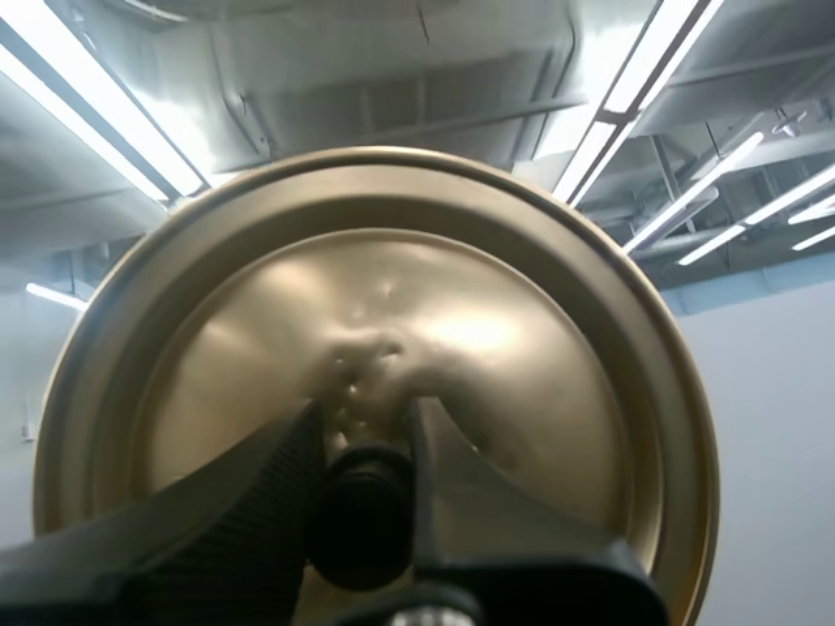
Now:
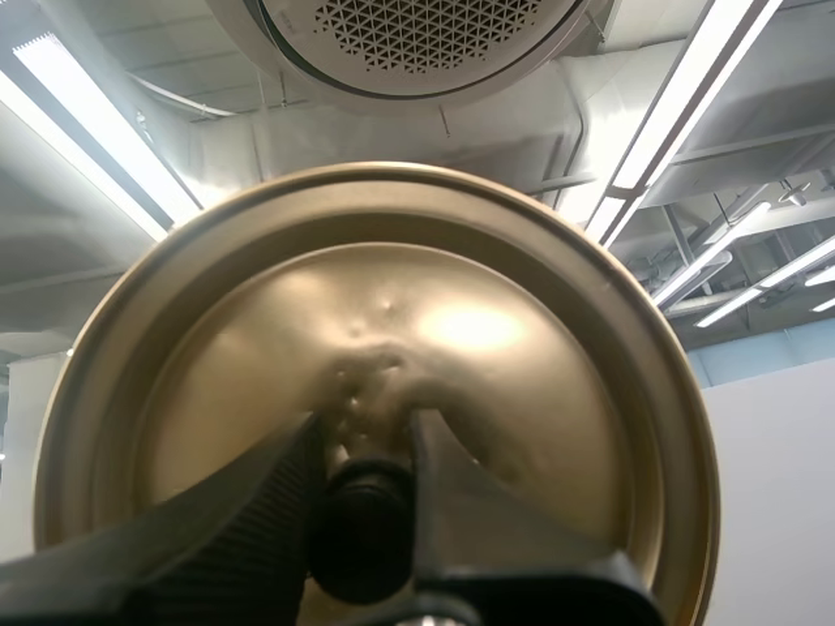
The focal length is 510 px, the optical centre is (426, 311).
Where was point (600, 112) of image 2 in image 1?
[594, 24]
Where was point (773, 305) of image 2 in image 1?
[753, 244]
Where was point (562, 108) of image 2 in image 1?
[554, 19]
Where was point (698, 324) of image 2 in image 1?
[679, 261]
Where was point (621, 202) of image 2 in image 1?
[611, 128]
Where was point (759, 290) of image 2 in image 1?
[743, 227]
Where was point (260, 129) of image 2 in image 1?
[220, 37]
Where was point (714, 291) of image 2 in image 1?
[697, 228]
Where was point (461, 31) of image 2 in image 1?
out of view
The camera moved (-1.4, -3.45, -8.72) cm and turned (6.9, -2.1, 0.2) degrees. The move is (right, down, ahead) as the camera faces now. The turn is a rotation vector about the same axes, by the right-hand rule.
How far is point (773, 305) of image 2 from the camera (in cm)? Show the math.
In image 1: (753, 244)
Lens distortion: small
With the camera's turn undone = (753, 244) rotated by (-6.9, 2.1, -0.2) degrees = (777, 304)
Shift in x = 777 - 773 = 4 px, too small to triangulate
Depth by eye ~ 589.3 cm
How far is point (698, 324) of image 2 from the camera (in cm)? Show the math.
In image 1: (679, 261)
Lens distortion: small
With the camera's turn undone = (679, 261) rotated by (-6.9, 2.1, -0.2) degrees = (701, 321)
Shift in x = 701 - 698 = 3 px, too small to triangulate
Depth by eye ~ 595.7 cm
